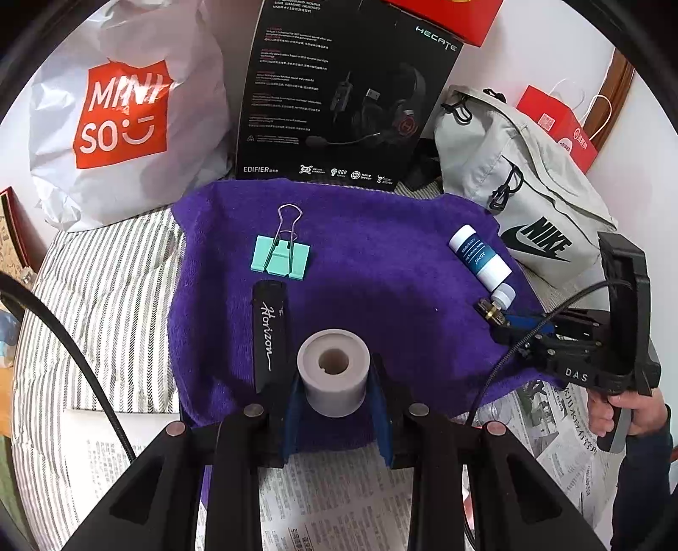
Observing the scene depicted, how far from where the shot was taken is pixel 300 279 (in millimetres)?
200

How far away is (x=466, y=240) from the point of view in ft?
0.838

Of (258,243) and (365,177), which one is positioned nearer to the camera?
(258,243)

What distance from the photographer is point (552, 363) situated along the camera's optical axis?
0.494 ft

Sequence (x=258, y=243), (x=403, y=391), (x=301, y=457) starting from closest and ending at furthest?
(x=403, y=391) < (x=301, y=457) < (x=258, y=243)

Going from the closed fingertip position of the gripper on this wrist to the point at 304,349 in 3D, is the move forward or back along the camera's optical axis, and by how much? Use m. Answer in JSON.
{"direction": "back", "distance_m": 0.025}

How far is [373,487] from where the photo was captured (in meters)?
0.129

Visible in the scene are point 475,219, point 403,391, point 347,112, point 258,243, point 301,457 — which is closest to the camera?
point 403,391

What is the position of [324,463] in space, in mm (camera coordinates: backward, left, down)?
(-133, 6, 102)

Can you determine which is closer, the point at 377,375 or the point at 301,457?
the point at 377,375

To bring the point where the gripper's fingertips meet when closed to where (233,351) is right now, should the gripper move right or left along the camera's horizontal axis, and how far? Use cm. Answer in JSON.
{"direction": "left", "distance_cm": 6.4}

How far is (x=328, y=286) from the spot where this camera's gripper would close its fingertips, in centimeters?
8.4

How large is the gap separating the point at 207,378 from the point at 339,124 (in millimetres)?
263

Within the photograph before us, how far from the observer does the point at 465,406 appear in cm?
17.1

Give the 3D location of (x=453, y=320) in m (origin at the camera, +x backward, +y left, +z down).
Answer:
(-0.219, -0.108, 0.024)

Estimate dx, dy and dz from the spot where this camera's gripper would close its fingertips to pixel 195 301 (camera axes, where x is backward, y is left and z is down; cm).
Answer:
(-0.8, 8.2, -3.0)

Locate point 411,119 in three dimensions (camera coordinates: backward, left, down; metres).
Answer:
(-0.242, -0.089, -0.202)

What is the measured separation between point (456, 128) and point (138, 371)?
43.6 cm

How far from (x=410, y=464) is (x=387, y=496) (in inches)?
3.83

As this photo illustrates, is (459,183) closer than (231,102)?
No

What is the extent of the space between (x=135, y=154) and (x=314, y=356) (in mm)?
198

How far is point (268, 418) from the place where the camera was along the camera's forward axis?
76 millimetres

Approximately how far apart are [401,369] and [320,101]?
25.7 cm

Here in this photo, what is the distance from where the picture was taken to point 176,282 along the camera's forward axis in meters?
0.177

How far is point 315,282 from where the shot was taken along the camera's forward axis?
203 millimetres

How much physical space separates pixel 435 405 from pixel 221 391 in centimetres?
14.4

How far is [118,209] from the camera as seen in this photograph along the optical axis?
6.77 inches
